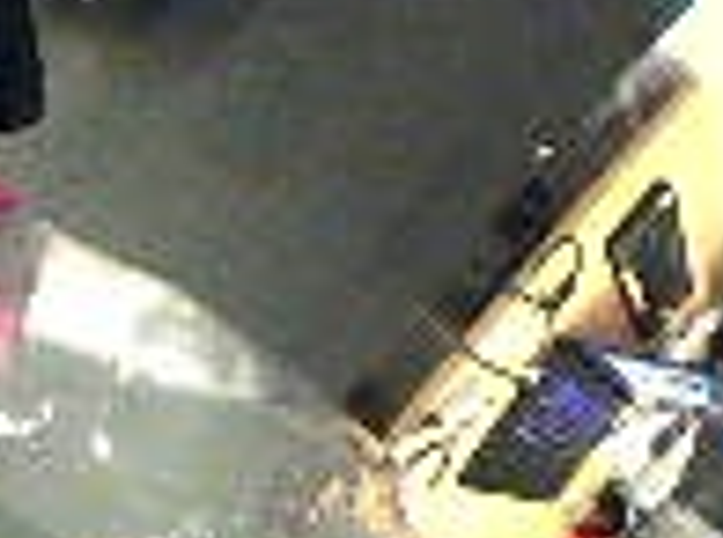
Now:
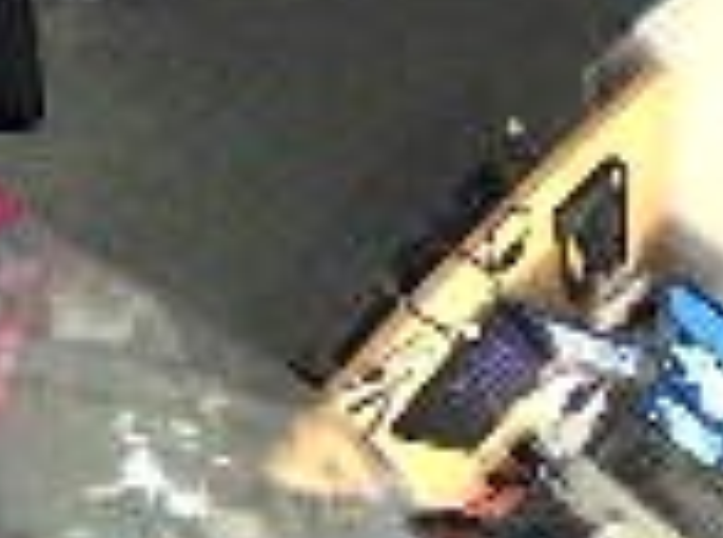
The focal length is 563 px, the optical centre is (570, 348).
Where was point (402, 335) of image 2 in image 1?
[458, 380]
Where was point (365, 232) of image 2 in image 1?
[410, 274]
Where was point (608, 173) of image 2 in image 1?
[656, 197]
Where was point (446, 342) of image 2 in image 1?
[507, 386]
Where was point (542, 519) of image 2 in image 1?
out of view
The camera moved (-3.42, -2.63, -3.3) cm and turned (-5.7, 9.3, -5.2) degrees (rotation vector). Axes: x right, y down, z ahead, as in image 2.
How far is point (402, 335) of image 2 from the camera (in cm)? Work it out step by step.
Match in image 1: (458, 380)
Lens distortion: small
Corrected for the turn = (458, 380) rotated by (5.7, -9.3, 5.2) degrees = (359, 309)
Disparity in x = 359 - 402 = -43 px
Pixels from centre = 359 - 570 = -211 px
Depth = (focal length × move right - pixels from centre × move ahead) / disparity = (563 × (-3.42) - (-211) × (-3.3)) / (-43) = (-1925.46 - 696.3) / (-43) = -2621.76 / (-43) = 61.0 cm
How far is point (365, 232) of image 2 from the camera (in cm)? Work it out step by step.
Match in image 1: (410, 274)
Lens distortion: too large to triangulate
Estimated depth ≈ 44.1 cm
